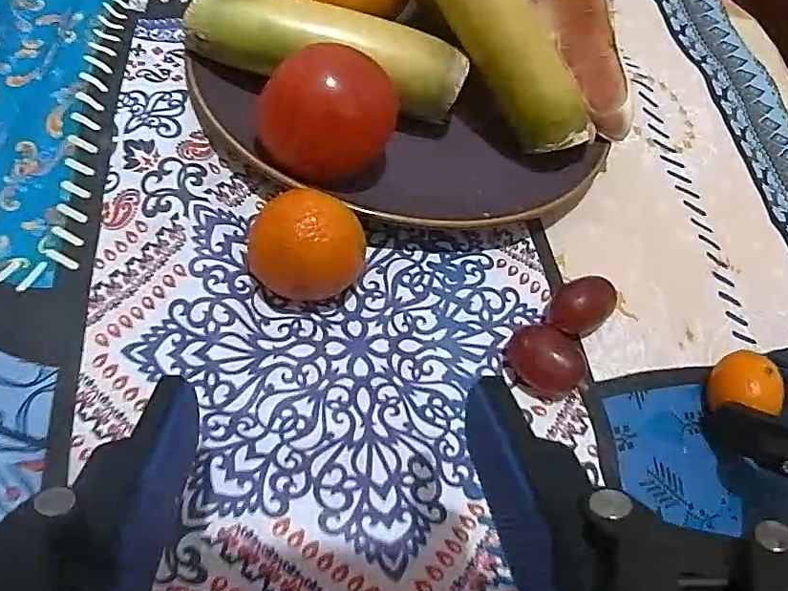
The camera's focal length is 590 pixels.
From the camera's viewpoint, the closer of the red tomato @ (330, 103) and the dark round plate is the red tomato.
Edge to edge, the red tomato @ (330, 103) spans 0.044m.
